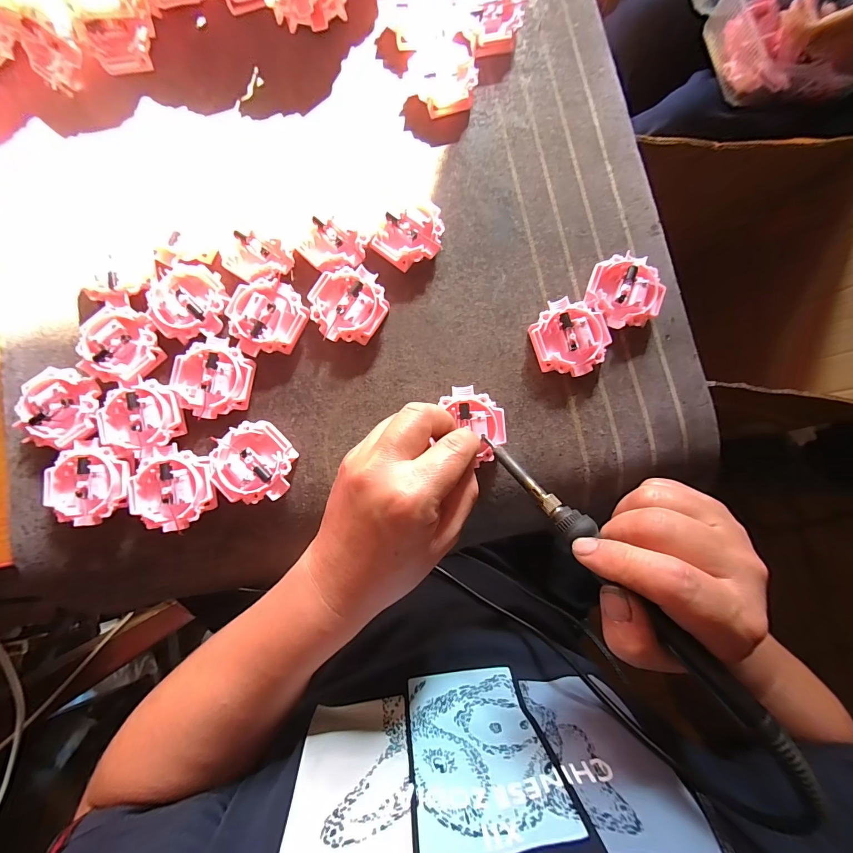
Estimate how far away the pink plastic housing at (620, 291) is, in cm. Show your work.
Edges: (585, 291), (665, 291)
Actual size: about 5.9 cm
Apparent size = 665 - 585 = 80 px
Focal length: about 370 px
Distance = focal length * actual size / apparent size = 370 * 5.9 / 80 = 27.3 cm
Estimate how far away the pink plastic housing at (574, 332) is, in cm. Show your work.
Edges: (529, 337), (611, 337)
Actual size: about 5.9 cm
Apparent size = 611 - 529 = 82 px
Distance = focal length * actual size / apparent size = 370 * 5.9 / 82 = 26.6 cm
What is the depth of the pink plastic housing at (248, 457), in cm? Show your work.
Edges: (209, 456), (298, 456)
Actual size: about 6.1 cm
Apparent size = 298 - 209 = 89 px
Distance = focal length * actual size / apparent size = 370 * 6.1 / 89 = 25.4 cm
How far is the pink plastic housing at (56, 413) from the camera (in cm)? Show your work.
Edges: (14, 407), (99, 407)
Actual size: about 5.9 cm
Apparent size = 99 - 14 = 85 px
Distance = focal length * actual size / apparent size = 370 * 5.9 / 85 = 25.7 cm
